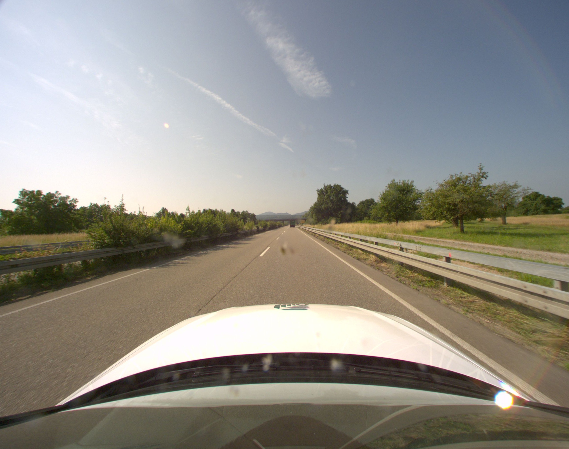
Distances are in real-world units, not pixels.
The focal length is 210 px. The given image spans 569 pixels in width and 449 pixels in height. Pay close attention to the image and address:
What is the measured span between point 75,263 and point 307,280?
305 inches

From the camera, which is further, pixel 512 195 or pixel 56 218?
pixel 56 218

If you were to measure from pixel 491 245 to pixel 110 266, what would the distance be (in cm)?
1869

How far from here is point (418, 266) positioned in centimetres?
529

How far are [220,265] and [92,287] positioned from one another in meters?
3.72

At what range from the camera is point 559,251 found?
9.24 metres

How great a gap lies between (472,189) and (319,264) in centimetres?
1462

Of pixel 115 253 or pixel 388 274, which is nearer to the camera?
pixel 388 274

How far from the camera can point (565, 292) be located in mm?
2459

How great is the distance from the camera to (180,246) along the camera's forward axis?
45.1 ft

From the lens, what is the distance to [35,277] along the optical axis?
601 cm

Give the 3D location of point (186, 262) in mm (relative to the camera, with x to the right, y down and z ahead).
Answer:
(-4424, 1681, 9278)

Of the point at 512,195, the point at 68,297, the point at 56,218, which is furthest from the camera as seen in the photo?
the point at 56,218

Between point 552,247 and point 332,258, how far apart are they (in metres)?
10.2

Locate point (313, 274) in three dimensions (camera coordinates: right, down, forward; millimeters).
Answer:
(785, 1557, 6587)

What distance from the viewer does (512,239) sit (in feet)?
44.6

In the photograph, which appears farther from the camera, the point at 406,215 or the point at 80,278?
the point at 406,215

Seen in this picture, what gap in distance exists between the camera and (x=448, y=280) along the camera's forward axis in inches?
186

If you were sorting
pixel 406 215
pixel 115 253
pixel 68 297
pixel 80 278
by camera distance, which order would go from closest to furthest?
pixel 68 297 < pixel 80 278 < pixel 115 253 < pixel 406 215

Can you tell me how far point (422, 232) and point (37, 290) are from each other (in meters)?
27.3

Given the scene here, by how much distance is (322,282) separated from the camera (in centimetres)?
567

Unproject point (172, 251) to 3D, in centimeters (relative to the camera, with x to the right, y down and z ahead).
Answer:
(-686, 165, 1257)

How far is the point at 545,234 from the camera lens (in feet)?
53.9
